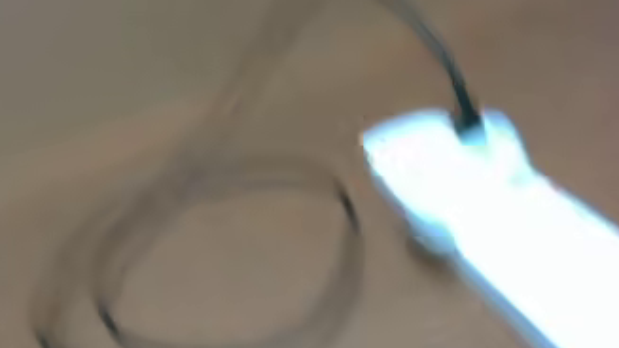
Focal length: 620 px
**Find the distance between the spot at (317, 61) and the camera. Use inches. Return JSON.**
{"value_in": 24.1}

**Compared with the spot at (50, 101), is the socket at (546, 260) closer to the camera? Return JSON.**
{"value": true}

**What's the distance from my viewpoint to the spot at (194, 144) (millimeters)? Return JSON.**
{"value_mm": 535}

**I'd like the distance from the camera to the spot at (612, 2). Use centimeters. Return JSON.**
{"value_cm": 54.7}

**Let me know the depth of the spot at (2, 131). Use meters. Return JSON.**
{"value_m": 0.575}

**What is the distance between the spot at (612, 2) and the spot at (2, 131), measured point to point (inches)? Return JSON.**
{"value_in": 22.0}

